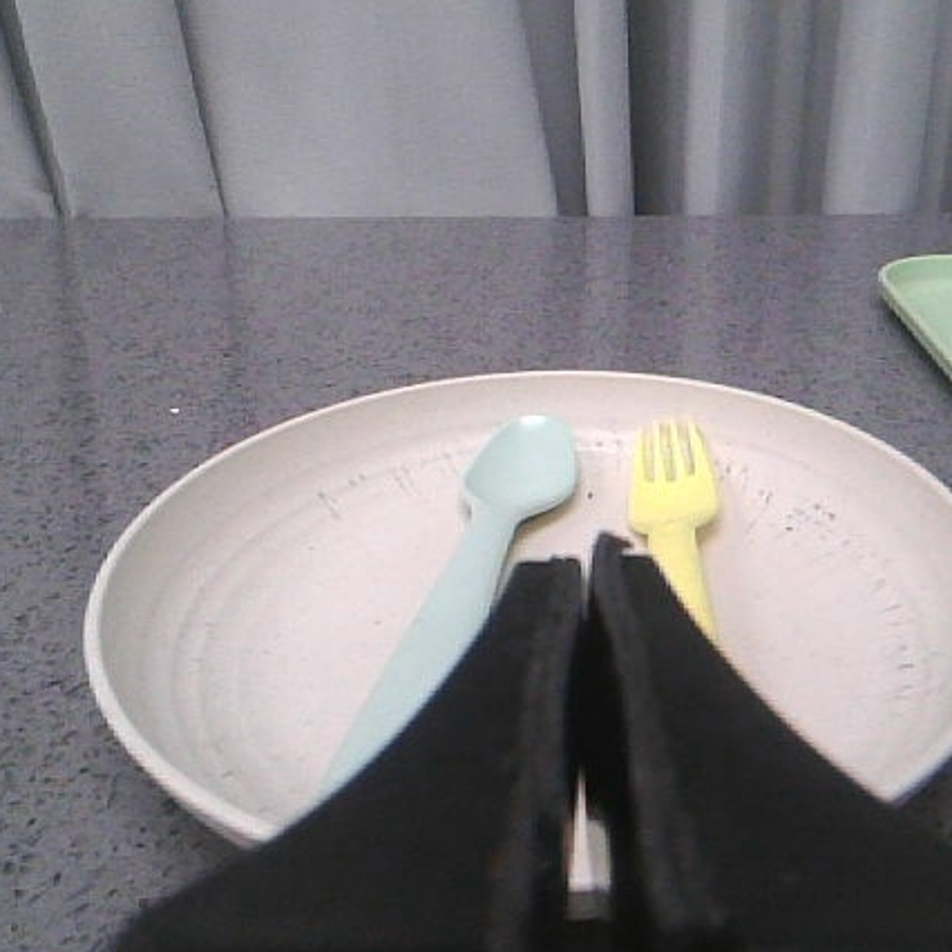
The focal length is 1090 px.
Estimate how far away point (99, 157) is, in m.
0.62
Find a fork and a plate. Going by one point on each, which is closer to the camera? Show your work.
Fork: pixel (671, 517), depth ≈ 29.7 cm
Plate: pixel (226, 629), depth ≈ 26.0 cm
Comparison: 26.0 < 29.7
Answer: plate
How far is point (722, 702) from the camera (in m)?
0.09
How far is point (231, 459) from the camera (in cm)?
29.4
